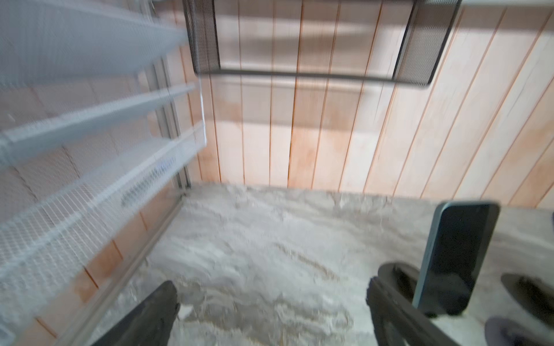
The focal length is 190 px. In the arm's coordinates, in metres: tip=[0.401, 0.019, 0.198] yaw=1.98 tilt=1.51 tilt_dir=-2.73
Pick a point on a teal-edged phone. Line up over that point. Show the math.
Teal-edged phone: pixel (455, 257)
Going straight down, the gripper lands: below the image
Error right in the image: about 0.215 m
Error up in the image: about 0.091 m
Image right, in the arm's axes = (cos(yaw), sin(yaw)) = (cos(1.98), sin(1.98)) = (-0.398, 0.917)
Image up, in the arm's axes = (-sin(yaw), cos(yaw)) = (-0.917, -0.398)
Move = error right * image right + error up * image up = 0.215 * (-0.398, 0.917) + 0.091 * (-0.917, -0.398) = (-0.169, 0.161) m
Goal = tip + move = (0.401, 0.019) + (-0.169, 0.161) = (0.232, 0.180) m
Distance to move = sqrt((-0.169)^2 + 0.161^2) = 0.233 m
Lined up already (within 0.02 m)? 0.233 >= 0.02, so no
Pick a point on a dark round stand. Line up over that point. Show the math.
Dark round stand: pixel (398, 271)
Going straight down, the gripper lands: below the image
Error right in the image: about 0.211 m
Error up in the image: about 0.141 m
Image right, in the arm's axes = (cos(yaw), sin(yaw)) = (cos(1.98), sin(1.98)) = (-0.398, 0.917)
Image up, in the arm's axes = (-sin(yaw), cos(yaw)) = (-0.917, -0.398)
Move = error right * image right + error up * image up = 0.211 * (-0.398, 0.917) + 0.141 * (-0.917, -0.398) = (-0.213, 0.137) m
Goal = tip + move = (0.401, 0.019) + (-0.213, 0.137) = (0.188, 0.156) m
Distance to move = sqrt((-0.213)^2 + 0.137^2) = 0.253 m
Lined up already (within 0.02 m)? 0.253 >= 0.02, so no
